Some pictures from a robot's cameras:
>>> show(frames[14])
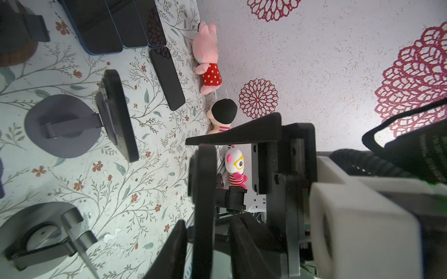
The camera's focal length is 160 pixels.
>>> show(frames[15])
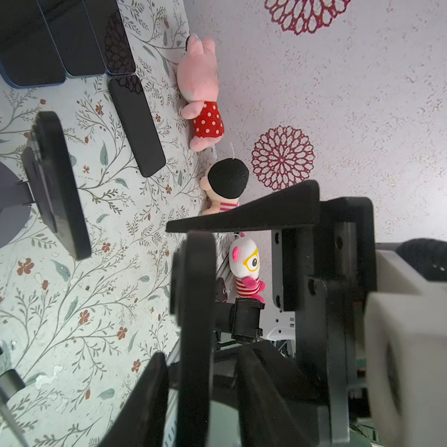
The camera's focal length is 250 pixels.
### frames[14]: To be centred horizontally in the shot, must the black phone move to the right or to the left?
right

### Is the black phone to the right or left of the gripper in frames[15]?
left

